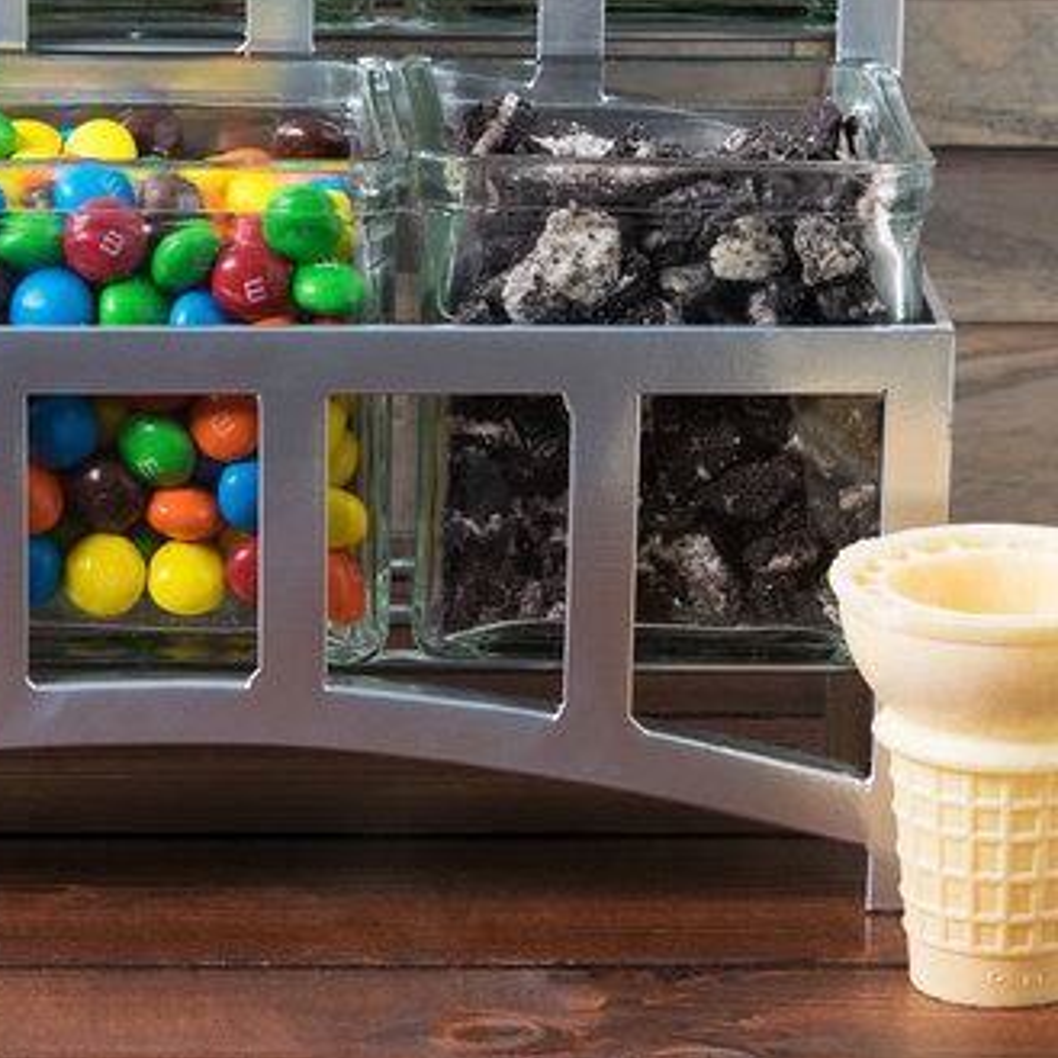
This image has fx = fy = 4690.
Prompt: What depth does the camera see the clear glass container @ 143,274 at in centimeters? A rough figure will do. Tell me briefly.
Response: Close to 90 centimeters.

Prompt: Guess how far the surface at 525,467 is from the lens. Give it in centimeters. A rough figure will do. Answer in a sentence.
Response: The surface at 525,467 sits about 91 centimeters away.

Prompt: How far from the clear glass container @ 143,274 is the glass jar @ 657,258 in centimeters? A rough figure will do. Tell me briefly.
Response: Roughly 10 centimeters.

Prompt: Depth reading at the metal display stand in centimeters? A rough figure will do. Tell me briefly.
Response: 89 centimeters.

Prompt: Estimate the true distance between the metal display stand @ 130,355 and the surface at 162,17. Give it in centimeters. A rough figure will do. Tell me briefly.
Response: About 9 centimeters apart.

